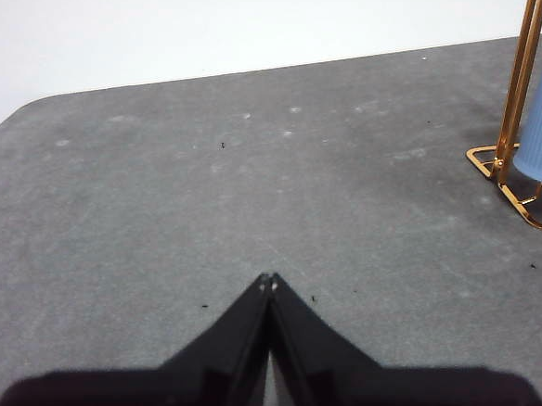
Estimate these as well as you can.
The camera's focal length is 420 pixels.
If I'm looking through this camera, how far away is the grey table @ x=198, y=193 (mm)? 397 mm.
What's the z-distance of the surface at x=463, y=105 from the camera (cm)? 49.7 cm.
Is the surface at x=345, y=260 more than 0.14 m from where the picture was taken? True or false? True.
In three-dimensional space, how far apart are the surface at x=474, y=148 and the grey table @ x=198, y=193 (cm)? 26.8 cm.
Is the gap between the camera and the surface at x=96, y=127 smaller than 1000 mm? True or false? True.
